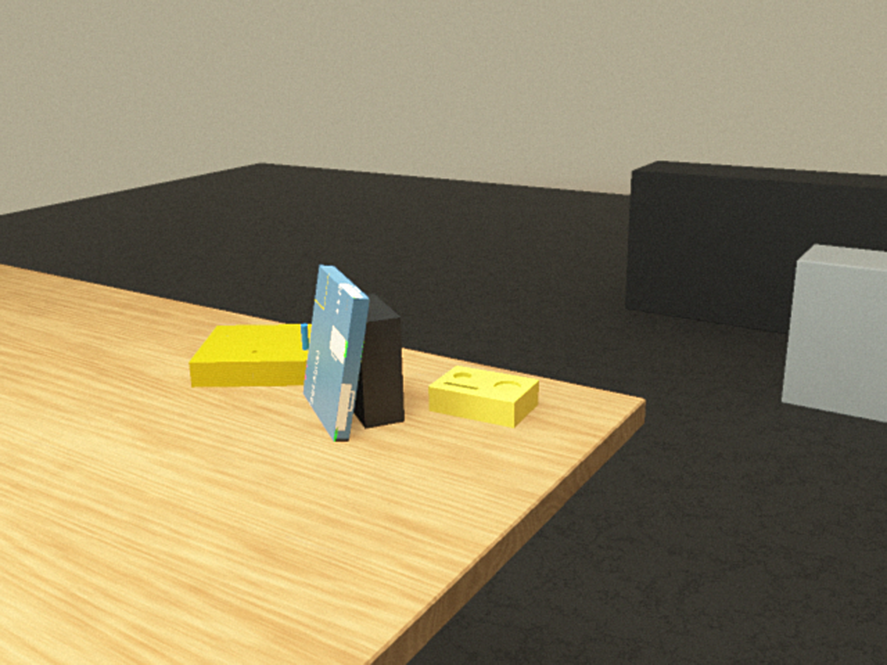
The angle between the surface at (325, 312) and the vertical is 11°.
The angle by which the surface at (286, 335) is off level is 0°.
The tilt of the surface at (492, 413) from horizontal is 90°.
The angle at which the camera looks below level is 19°.
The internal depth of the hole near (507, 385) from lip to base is 4 millimeters.
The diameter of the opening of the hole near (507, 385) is 27 millimeters.
